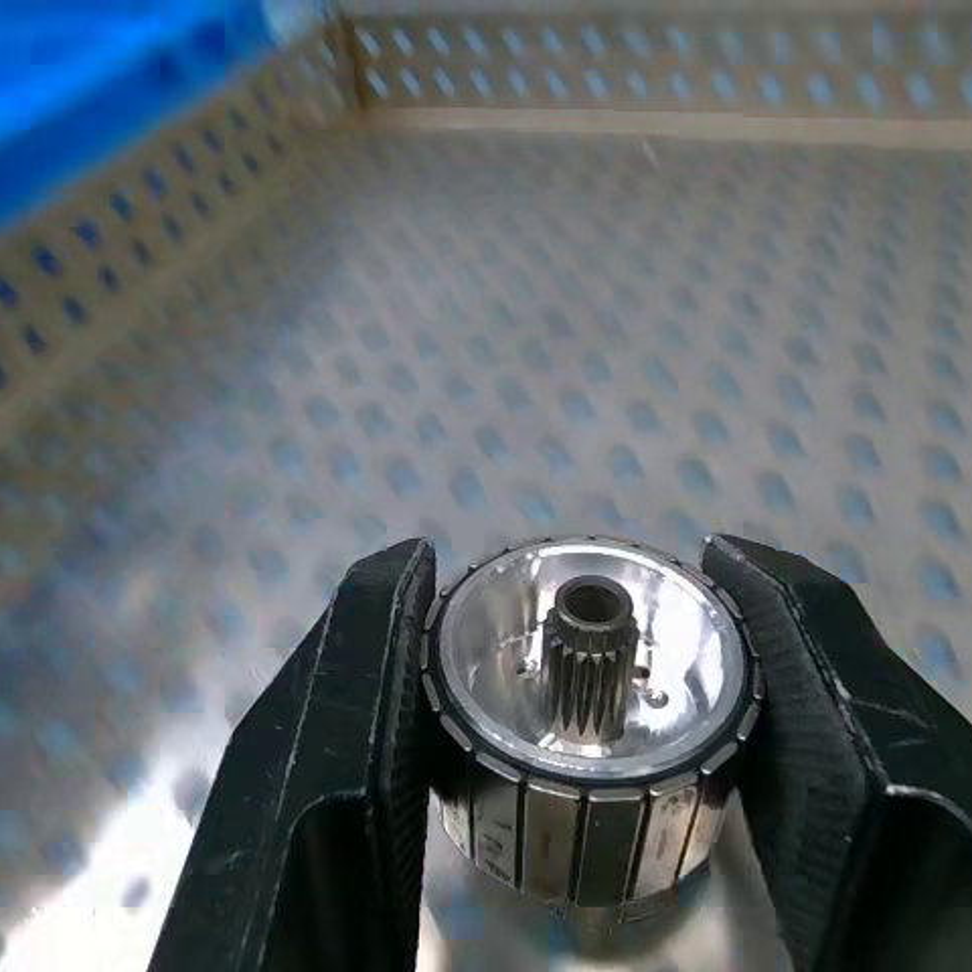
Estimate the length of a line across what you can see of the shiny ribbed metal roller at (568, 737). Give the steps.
Real size ≈ 3.8 cm
Edge pixels: (517, 888), (635, 545)
Size in the image = √((635 − 517)² + (888 − 545)²) = 363 px
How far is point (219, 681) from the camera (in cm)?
14.9
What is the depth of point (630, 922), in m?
0.11
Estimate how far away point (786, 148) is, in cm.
26.4
